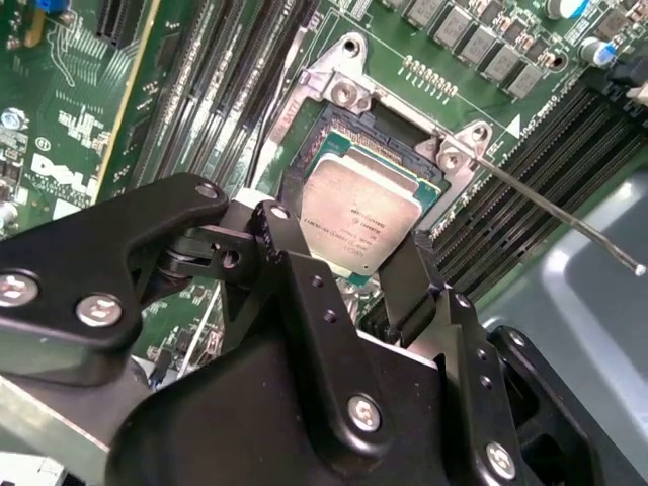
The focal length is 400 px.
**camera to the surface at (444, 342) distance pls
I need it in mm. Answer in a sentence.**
The distance between the lens and the surface at (444, 342) is 101 millimetres.

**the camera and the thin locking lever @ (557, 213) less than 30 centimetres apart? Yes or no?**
yes

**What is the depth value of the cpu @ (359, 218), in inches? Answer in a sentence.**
Along the camera's viewing axis, the cpu @ (359, 218) is 5.7 inches out.

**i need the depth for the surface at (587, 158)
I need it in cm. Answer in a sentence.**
Seen from the camera, the surface at (587, 158) lies at a depth of 14.7 centimetres.

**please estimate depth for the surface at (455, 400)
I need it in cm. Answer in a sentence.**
The range from the camera to the surface at (455, 400) is 8.1 centimetres.

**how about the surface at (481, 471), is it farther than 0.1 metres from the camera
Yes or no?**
no

